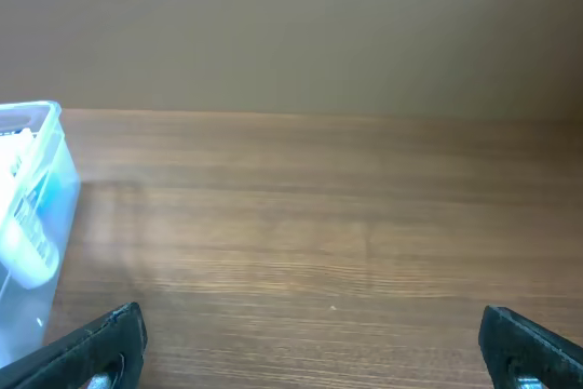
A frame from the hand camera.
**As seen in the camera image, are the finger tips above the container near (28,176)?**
no

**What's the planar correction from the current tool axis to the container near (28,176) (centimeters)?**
left: 22.6, down: 2.8

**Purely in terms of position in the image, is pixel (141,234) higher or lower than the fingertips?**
higher

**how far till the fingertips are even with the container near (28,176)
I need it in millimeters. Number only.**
174

